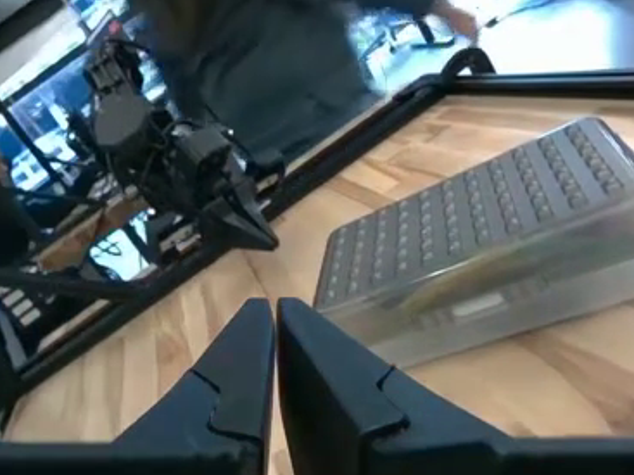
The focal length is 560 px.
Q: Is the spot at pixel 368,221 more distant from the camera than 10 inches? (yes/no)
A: yes
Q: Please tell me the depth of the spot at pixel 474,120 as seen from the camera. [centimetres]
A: approximately 67.3 centimetres
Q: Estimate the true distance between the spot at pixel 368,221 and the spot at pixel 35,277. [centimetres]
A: approximately 53.5 centimetres
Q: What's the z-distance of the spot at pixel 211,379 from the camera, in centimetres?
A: approximately 7.1 centimetres
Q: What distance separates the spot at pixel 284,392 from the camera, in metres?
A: approximately 0.096 metres
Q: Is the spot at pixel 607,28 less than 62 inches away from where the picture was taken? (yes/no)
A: no
